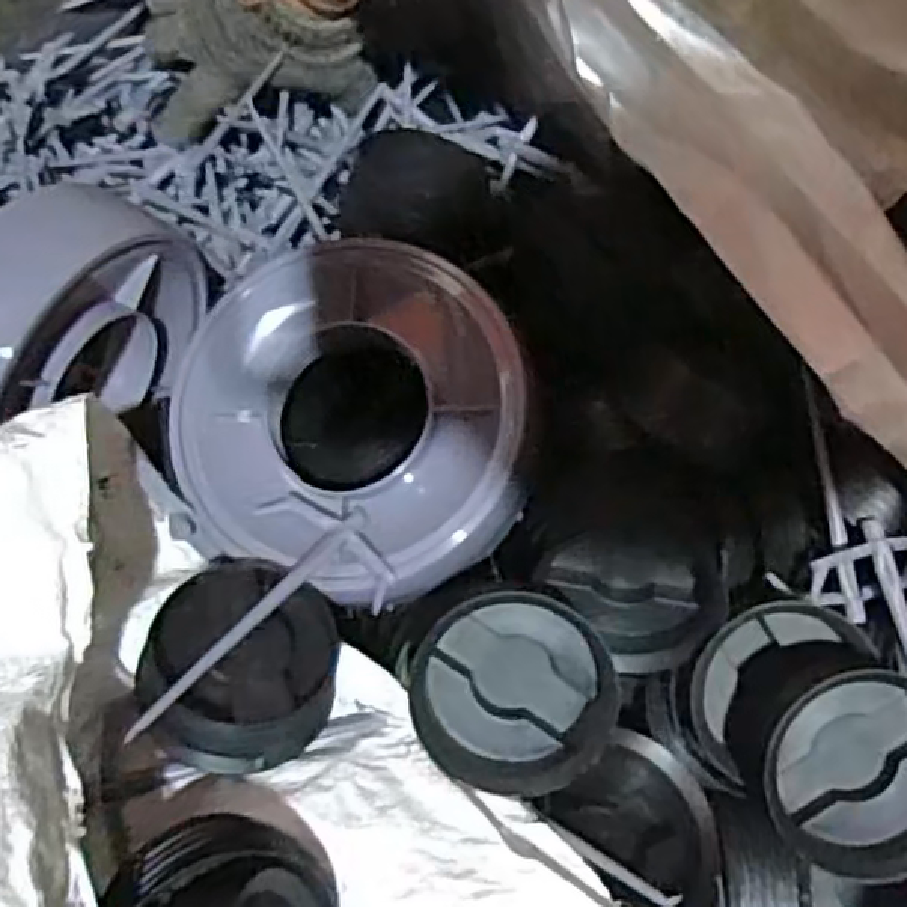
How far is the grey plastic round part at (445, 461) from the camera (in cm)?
41.2
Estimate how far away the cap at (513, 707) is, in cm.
37.4
